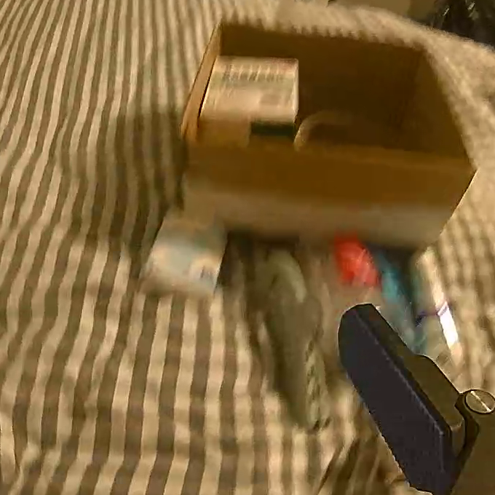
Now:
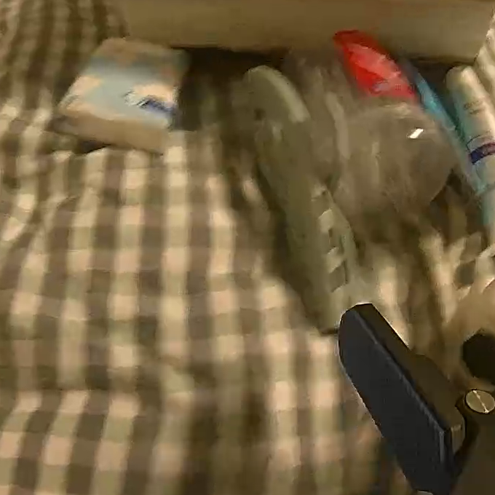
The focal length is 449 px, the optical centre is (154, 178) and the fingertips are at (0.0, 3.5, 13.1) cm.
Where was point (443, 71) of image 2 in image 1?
[407, 256]
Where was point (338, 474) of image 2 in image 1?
out of view
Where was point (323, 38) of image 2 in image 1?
[325, 231]
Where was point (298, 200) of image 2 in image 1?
[293, 348]
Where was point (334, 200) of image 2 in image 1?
[317, 347]
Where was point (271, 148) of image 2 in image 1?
[280, 309]
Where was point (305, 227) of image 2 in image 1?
[296, 366]
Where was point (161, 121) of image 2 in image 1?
[211, 288]
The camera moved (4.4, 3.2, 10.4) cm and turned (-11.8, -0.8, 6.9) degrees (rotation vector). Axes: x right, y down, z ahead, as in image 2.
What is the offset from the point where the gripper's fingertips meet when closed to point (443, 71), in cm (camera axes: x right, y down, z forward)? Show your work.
Match in image 1: (407, 256)
Lens distortion: too large to triangulate
Depth by eye ~ 22.4 cm
Right of the camera ~ 17.4 cm
Down from the camera ~ -6.5 cm
Offset = (right, down, depth) - fingertips = (17.4, -6.5, 22.4) - (0.0, 3.5, 13.1) = (17.4, -10.0, 9.3) cm
Between the fingers? no
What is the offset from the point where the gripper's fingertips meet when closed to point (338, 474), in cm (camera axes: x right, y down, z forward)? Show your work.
Match in image 1: out of view, so can't triangulate
Depth by eye ~ 11.6 cm
Right of the camera ~ 6.1 cm
Down from the camera ~ 9.8 cm
Offset = (right, down, depth) - fingertips = (6.1, 9.8, 11.6) - (0.0, 3.5, 13.1) = (6.1, 6.3, -1.5) cm
Between the fingers? no
